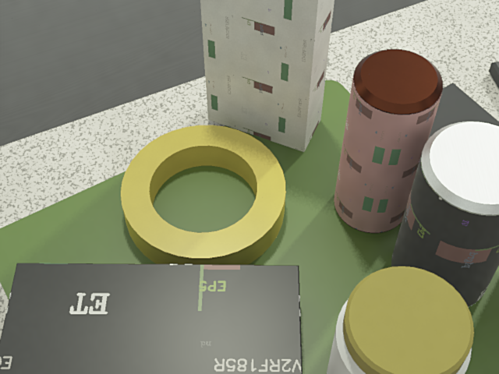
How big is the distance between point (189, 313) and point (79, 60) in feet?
1.95

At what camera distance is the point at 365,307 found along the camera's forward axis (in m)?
0.40

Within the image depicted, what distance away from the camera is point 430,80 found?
0.45 metres

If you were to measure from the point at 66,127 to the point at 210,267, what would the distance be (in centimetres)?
19.4

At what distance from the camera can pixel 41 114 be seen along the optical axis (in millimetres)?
1023

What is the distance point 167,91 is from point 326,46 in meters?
0.15

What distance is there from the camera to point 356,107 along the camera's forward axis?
459 mm

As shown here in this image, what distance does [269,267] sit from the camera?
1.598 ft

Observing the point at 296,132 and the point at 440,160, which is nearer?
the point at 440,160

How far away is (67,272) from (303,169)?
19.4cm

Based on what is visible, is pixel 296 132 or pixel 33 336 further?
pixel 296 132

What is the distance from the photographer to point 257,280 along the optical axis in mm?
482

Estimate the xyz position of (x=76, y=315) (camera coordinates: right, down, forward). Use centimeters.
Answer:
(-10.5, 7.8, 46.7)

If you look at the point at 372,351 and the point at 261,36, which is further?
the point at 261,36

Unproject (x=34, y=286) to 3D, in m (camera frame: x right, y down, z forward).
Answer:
(-0.133, 0.062, 0.479)

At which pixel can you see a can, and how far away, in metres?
(385, 137), 0.459 metres

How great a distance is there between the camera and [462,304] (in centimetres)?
40.1

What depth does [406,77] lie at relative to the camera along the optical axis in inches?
17.79
